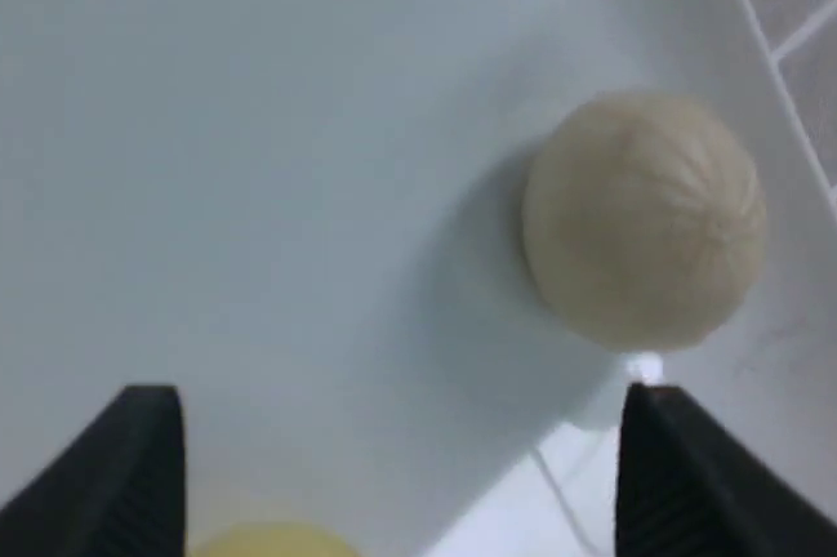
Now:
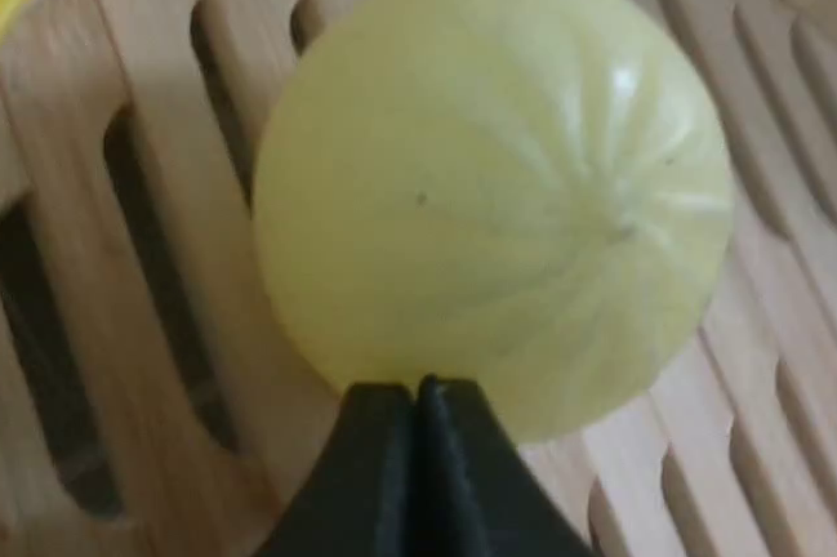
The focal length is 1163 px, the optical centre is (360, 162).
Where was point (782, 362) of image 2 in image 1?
out of view
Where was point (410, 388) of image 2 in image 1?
on the gripper
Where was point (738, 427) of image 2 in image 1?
out of view
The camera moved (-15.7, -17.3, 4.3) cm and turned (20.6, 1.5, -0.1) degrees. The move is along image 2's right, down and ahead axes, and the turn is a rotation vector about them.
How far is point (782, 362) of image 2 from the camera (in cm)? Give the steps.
In image 1: out of view, so can't triangulate
Estimated depth ≈ 17.9 cm
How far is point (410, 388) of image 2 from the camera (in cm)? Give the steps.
In image 1: it moves with the camera, so can't triangulate
Estimated depth ≈ 11.5 cm
